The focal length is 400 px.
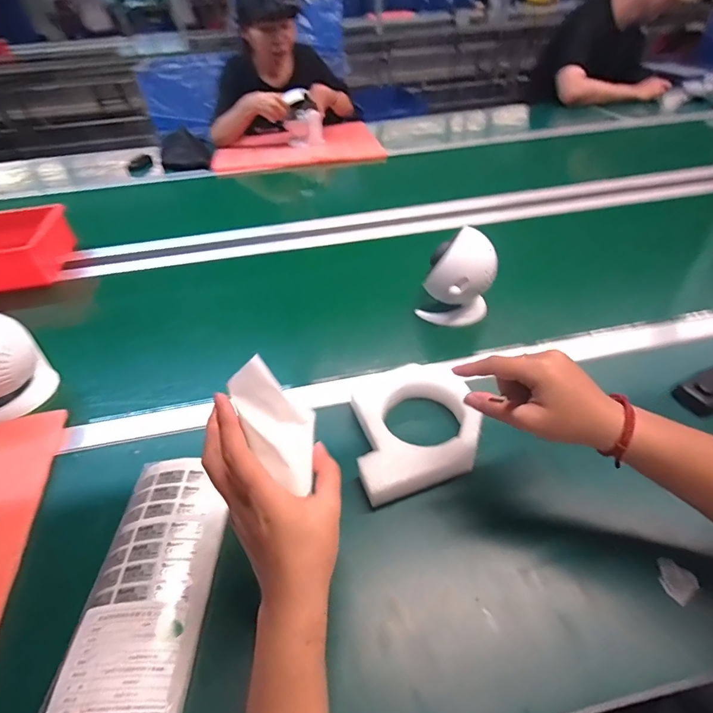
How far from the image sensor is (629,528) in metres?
0.437

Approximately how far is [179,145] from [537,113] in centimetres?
145.9

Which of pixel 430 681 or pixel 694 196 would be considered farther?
pixel 694 196

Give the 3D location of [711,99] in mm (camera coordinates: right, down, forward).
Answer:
(1328, -961, 1518)

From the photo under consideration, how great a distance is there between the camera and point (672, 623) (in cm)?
34.5

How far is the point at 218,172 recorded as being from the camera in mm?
1219

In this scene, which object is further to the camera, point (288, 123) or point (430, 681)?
point (288, 123)

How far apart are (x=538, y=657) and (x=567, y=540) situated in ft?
0.380

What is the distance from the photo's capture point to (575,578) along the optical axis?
0.375 metres

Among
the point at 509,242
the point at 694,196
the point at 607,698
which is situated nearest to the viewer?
the point at 607,698

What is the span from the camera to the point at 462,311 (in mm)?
653

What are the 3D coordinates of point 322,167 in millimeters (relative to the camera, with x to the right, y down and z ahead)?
(-107, -602, 1296)

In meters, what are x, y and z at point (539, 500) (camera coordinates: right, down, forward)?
(0.223, 0.176, 0.489)

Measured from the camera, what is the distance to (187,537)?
398 millimetres

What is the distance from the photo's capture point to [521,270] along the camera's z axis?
1.827 m

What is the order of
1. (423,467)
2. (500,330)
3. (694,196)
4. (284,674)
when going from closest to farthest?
(284,674), (423,467), (694,196), (500,330)

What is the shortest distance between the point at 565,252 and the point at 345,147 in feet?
3.145

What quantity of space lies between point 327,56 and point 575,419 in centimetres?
230.1

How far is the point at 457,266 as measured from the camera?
58.9 centimetres

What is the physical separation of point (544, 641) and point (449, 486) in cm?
16.2

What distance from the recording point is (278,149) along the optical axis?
133.7cm

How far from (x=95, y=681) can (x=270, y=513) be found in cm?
21.5

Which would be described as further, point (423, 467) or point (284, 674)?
point (423, 467)
